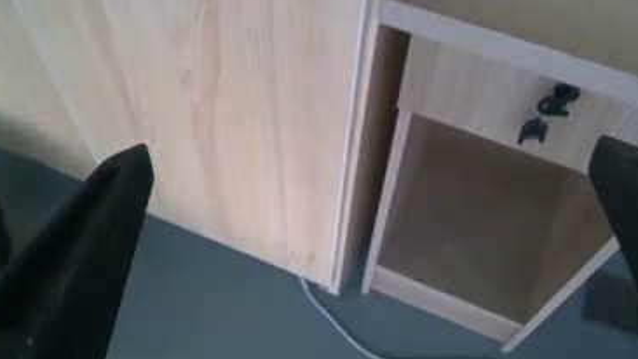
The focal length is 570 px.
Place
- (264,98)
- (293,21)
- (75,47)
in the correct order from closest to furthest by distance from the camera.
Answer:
(293,21) < (264,98) < (75,47)

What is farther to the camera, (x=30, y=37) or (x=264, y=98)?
(x=30, y=37)

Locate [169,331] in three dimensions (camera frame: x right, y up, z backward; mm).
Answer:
(-261, -269, -996)

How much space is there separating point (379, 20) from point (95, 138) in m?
0.540

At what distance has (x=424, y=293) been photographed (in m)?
0.966

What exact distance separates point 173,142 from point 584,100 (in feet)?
1.672

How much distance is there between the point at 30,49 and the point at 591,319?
102.6 cm

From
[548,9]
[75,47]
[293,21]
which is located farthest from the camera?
[75,47]

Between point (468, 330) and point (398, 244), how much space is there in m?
0.215

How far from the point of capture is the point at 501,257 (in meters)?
0.973

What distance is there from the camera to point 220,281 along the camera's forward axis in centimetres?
105.2

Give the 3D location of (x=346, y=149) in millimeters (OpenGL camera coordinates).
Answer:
(30, 33, -633)

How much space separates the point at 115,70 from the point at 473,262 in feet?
2.096

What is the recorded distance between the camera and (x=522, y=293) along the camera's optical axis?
93.8 centimetres

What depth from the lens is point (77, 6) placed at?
0.617 metres

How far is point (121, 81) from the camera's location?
0.699m

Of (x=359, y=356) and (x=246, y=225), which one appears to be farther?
(x=359, y=356)

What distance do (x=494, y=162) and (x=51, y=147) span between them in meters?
0.792

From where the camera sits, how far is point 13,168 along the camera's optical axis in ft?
3.782

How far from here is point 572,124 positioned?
0.509m

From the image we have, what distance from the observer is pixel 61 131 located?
0.880 m

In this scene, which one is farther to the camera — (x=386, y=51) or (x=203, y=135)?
(x=203, y=135)

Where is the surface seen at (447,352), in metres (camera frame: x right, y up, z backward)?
(0.226, -0.307, -1.004)
